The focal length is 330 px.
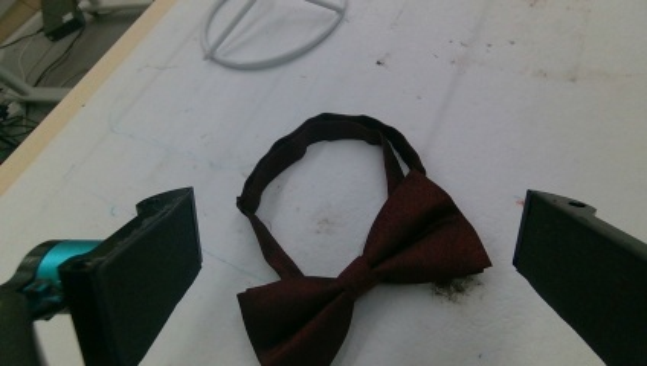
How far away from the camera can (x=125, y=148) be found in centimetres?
25.6

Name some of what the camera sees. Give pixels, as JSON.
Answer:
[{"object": "bow tie", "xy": [382, 264]}]

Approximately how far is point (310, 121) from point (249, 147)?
4.9cm

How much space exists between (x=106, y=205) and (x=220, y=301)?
121 mm

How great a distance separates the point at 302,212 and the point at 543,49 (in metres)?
0.19

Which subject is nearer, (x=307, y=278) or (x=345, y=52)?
(x=307, y=278)

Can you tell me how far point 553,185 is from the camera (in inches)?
6.76

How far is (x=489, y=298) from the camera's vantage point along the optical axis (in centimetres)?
15.3

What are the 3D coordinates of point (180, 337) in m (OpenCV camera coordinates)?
(-0.074, 0.082, 0.173)

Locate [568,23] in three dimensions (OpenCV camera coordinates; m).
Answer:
(0.165, -0.106, 0.220)

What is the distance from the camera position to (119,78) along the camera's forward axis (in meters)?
0.30

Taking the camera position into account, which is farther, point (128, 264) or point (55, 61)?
point (55, 61)

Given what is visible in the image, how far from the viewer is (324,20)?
0.915 ft

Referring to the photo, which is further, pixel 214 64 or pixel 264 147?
pixel 214 64

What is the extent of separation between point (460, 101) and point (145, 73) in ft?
0.88

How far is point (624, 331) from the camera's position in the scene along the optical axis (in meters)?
0.06

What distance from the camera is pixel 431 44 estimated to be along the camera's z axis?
0.782 feet

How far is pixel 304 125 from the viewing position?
21.1 cm
